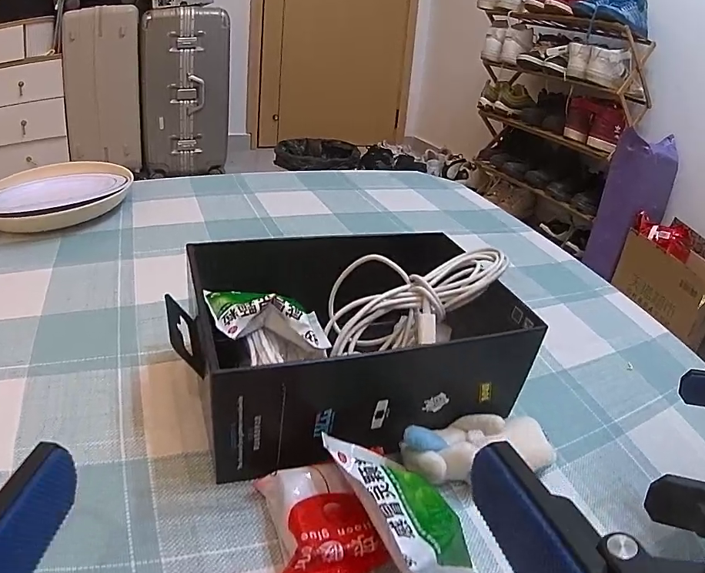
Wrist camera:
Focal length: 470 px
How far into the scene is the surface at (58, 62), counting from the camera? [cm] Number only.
138.0
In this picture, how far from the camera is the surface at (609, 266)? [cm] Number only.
132.6
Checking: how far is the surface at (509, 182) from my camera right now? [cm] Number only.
188.5
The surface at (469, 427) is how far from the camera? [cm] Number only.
23.6
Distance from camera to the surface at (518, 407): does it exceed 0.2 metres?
Yes
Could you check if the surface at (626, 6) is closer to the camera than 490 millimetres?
No
